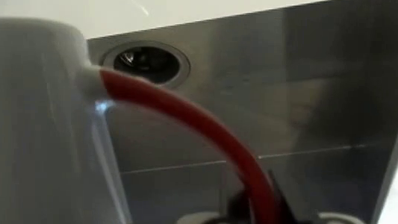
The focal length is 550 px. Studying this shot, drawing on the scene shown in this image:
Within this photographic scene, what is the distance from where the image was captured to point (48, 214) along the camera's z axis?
13.1cm

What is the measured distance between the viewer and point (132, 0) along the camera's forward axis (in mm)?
359

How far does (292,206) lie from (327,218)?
1.2cm

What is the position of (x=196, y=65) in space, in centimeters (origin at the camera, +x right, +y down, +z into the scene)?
(-0.4, -5.8, 70.2)

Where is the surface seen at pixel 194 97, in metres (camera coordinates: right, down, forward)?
(-0.007, -0.019, 0.765)

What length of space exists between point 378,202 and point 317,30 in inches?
8.79

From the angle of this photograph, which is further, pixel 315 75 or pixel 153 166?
pixel 153 166

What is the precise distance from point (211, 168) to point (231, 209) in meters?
0.785

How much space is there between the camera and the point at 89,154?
5.70 inches

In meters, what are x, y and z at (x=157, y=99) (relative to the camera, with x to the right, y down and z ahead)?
(-0.012, -0.004, 0.155)

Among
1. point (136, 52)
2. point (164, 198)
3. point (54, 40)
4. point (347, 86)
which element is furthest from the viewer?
point (164, 198)

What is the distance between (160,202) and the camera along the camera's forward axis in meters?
0.903

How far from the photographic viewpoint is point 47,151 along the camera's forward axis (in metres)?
0.134

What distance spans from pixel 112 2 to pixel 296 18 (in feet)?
1.043

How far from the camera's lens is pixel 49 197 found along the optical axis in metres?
0.132

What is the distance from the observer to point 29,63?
0.135 m

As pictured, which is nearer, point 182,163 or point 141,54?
point 141,54

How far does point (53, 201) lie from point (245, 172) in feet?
0.171

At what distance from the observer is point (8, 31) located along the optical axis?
5.27 inches

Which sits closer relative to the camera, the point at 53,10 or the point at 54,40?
the point at 54,40

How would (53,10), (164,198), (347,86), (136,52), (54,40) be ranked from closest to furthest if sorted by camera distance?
(54,40), (53,10), (136,52), (347,86), (164,198)

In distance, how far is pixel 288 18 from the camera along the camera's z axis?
0.628 metres

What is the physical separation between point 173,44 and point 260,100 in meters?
0.171
